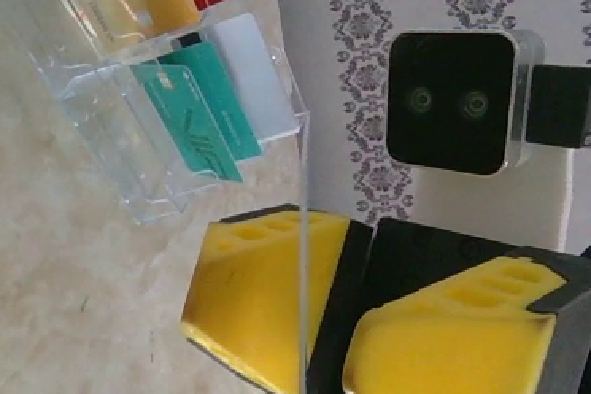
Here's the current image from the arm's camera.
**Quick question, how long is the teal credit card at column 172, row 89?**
I'd say 0.084 metres.

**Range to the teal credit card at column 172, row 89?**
Maybe 0.372 metres.

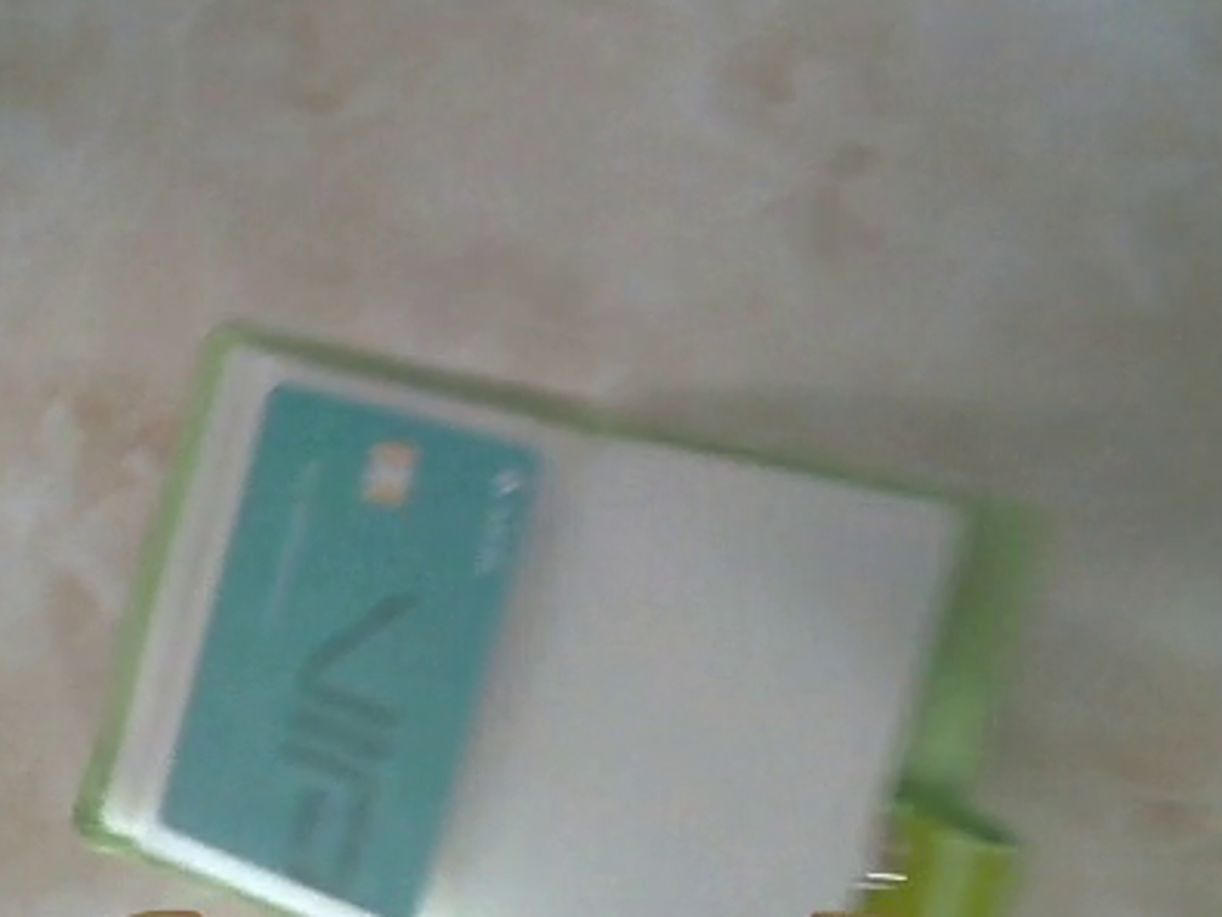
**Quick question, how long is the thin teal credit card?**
I'd say 0.085 metres.

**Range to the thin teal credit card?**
Maybe 0.215 metres.

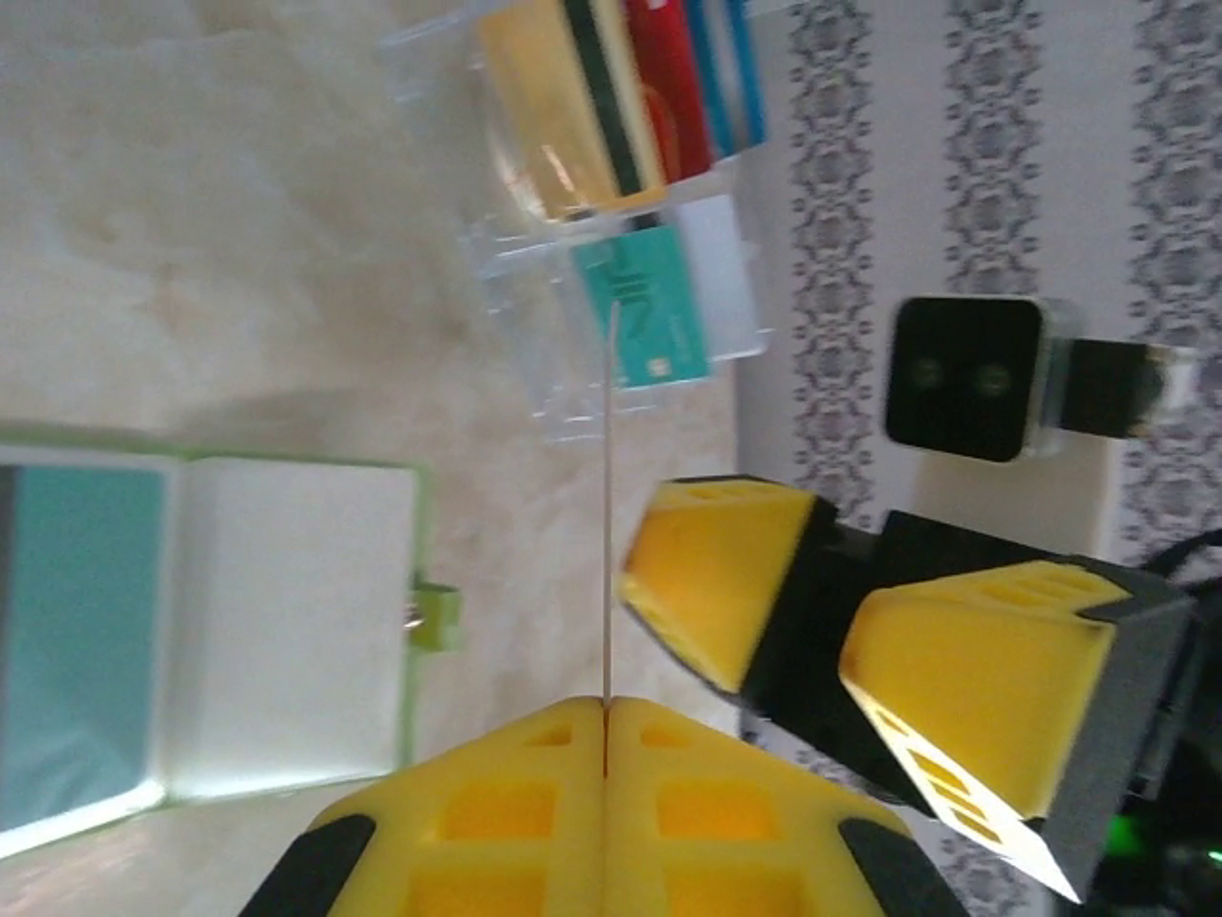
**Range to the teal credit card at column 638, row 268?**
Maybe 0.364 metres.

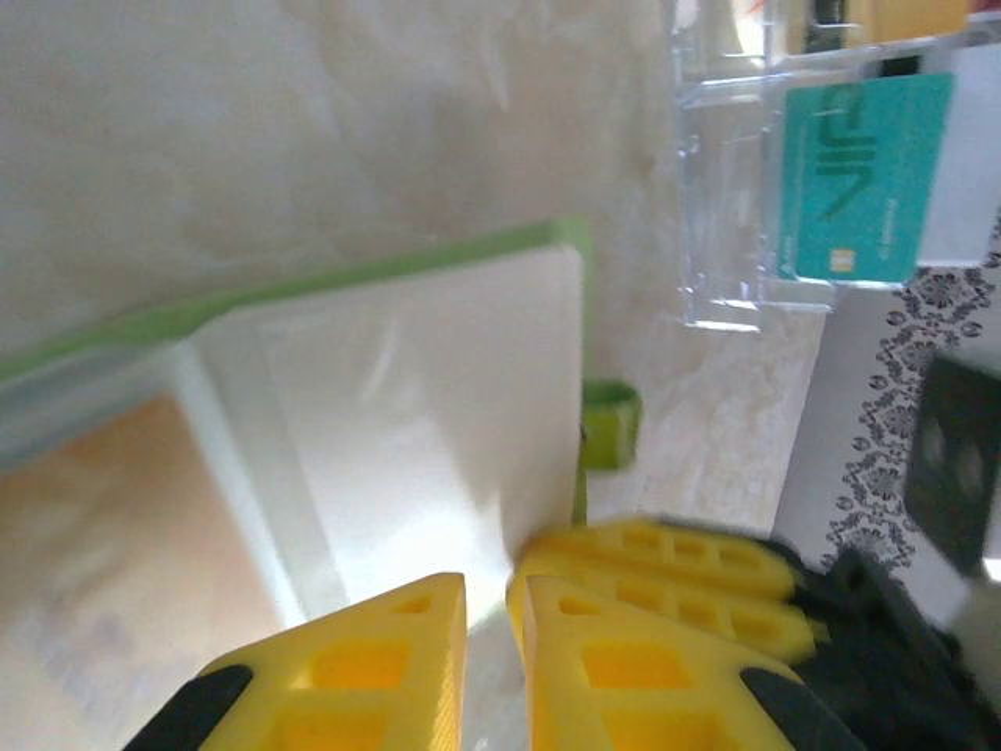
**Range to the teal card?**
Maybe 0.237 metres.

